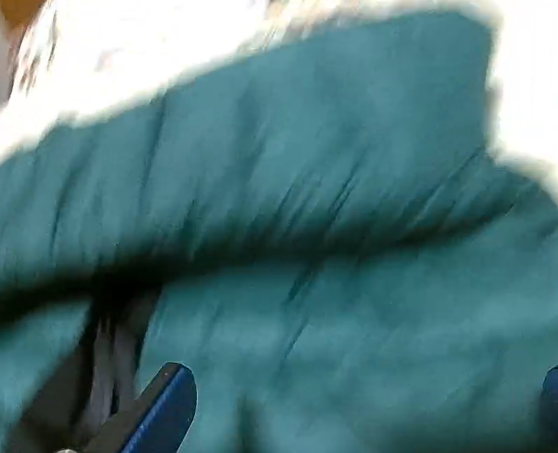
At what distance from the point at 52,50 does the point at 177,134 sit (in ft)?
3.029

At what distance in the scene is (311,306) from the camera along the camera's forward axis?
0.574 ft

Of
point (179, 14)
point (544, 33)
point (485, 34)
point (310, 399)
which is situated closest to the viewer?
point (310, 399)

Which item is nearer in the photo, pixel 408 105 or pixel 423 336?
pixel 423 336

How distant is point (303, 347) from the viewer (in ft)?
0.528

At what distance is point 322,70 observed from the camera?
21.3cm

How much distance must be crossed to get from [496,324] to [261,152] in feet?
0.402

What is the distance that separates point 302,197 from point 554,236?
0.366 feet

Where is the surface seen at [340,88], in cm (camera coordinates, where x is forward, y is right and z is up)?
(20.3, 2.8, 6.8)

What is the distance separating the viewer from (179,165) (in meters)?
0.200

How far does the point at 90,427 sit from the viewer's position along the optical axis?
159 mm

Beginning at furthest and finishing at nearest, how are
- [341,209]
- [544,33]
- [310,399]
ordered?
[544,33], [341,209], [310,399]

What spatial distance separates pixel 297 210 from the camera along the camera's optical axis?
0.576 ft

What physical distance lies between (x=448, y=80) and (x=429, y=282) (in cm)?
10.5

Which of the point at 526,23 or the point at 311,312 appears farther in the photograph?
the point at 526,23

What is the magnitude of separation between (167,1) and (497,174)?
0.722 metres

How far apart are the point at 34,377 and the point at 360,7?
0.591 m

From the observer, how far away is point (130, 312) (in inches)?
7.78

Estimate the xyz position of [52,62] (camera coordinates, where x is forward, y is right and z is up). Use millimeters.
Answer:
(888, -565, 392)

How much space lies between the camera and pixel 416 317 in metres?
0.157

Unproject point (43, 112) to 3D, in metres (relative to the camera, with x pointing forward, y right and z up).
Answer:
(0.644, -0.410, 0.194)

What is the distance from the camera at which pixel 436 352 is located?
143mm
